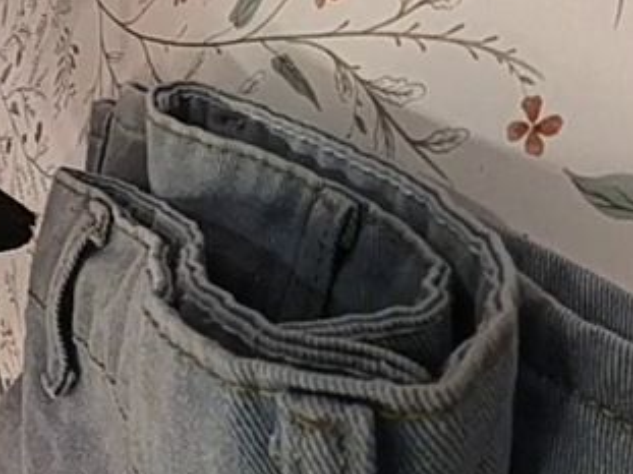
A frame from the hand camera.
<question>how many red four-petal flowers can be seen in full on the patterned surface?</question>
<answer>just one</answer>
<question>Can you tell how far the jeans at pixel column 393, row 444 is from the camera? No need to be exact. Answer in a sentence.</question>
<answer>In this image, the depth of the jeans at pixel column 393, row 444 is roughly 4 in.</answer>
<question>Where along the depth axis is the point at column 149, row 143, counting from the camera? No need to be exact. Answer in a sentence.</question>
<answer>As far as I can tell, the point at column 149, row 143 is 8 in from the camera.</answer>
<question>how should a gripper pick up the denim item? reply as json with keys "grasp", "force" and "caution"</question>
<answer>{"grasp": "pinch the thick folded waistband across several layers", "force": "firm, since the fabric is soft and won't break", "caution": "don't lift by a single belt loop or one layer, or it may unfold"}</answer>
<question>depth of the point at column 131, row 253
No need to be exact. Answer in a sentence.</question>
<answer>In camera coordinates, the point at column 131, row 253 has a depth of 7 in.</answer>
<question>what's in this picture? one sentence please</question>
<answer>a close-up of folded or rolled blue-grey denim with belt loops, lying against a pale surface printed with branches, leaves and a small red flower.</answer>
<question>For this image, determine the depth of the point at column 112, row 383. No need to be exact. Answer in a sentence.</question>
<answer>The image puts the point at column 112, row 383 at a depth of 7 in.</answer>
